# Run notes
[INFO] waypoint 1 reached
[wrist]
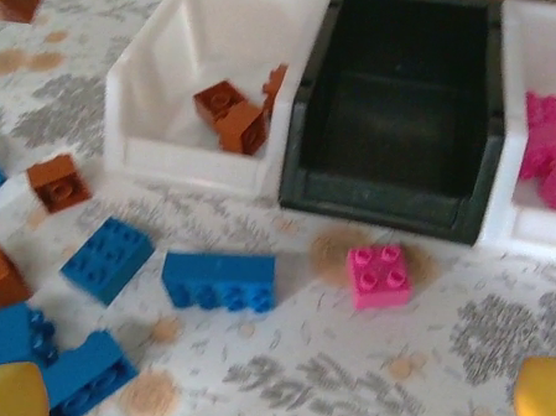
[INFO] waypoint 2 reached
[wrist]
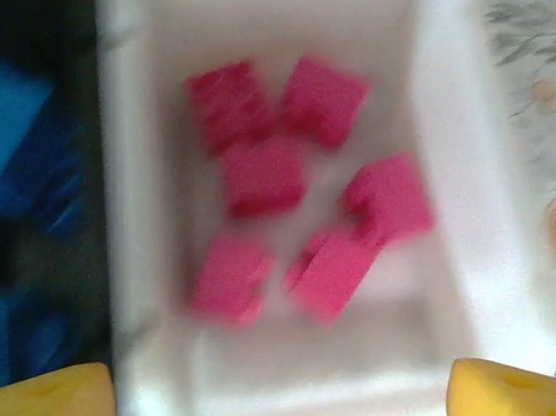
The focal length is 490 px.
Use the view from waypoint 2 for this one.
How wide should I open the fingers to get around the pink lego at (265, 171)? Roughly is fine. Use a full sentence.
The pink lego at (265, 171) has a width of 3 cm.
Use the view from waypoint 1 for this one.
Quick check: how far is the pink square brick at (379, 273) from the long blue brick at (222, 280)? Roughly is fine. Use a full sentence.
The distance from the pink square brick at (379, 273) to the long blue brick at (222, 280) is 9 cm.
